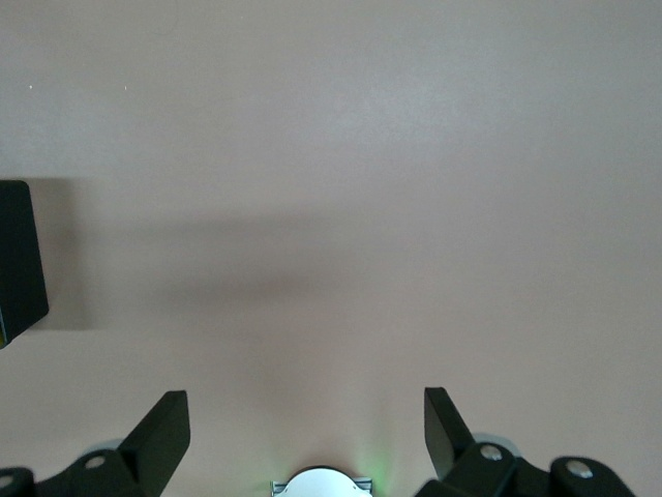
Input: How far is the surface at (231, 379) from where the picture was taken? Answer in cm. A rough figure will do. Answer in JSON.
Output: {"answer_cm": 69}
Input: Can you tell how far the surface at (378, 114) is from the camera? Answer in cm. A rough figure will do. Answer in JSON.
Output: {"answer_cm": 59}
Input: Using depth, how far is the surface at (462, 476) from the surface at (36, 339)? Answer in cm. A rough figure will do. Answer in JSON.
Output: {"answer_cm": 80}
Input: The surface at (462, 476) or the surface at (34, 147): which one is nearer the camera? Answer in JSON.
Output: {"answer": "surface at (462, 476)"}
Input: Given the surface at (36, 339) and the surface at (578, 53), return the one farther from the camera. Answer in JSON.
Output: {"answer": "surface at (36, 339)"}
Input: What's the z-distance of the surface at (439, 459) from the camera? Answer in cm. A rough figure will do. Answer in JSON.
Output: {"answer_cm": 13}
